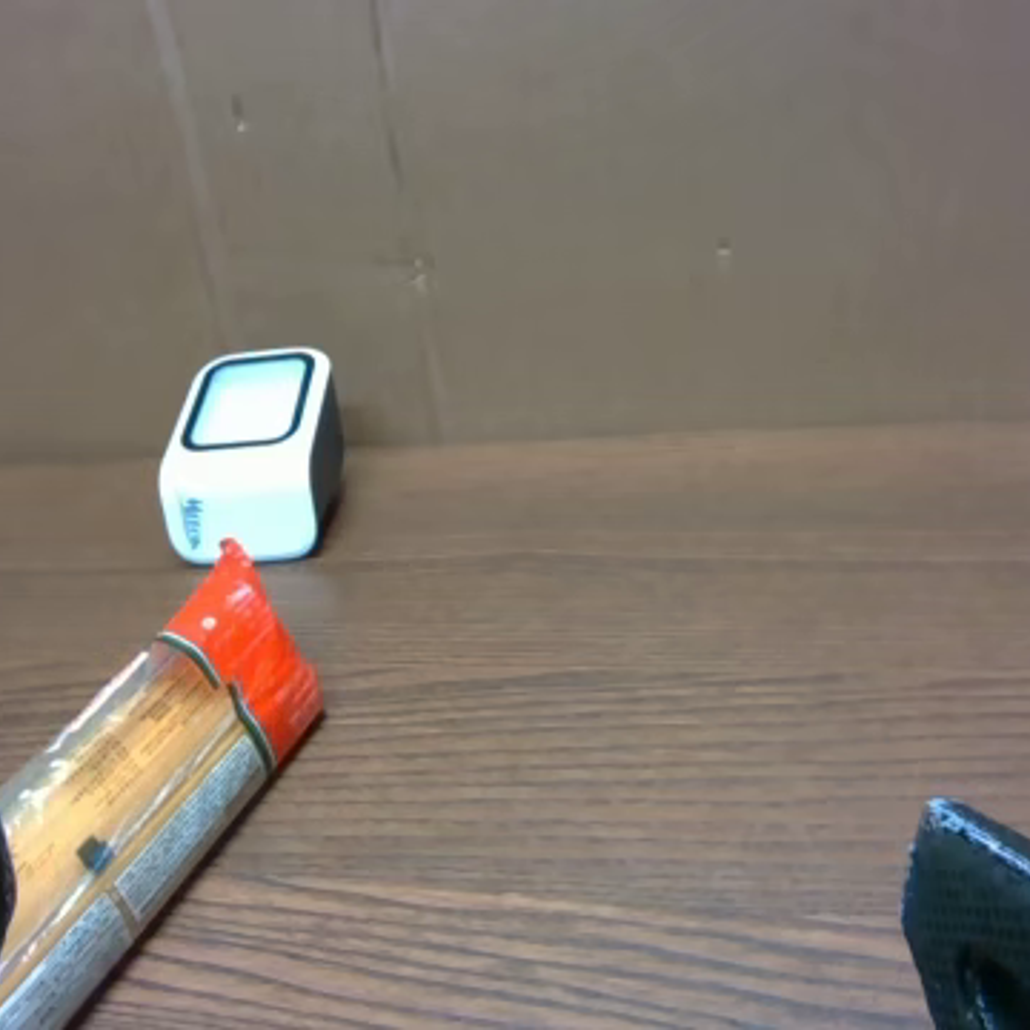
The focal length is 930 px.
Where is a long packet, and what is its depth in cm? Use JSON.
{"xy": [121, 802], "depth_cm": 29.7}
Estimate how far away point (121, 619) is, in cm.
50.4
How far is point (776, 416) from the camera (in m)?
0.607
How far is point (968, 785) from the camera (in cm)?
32.1
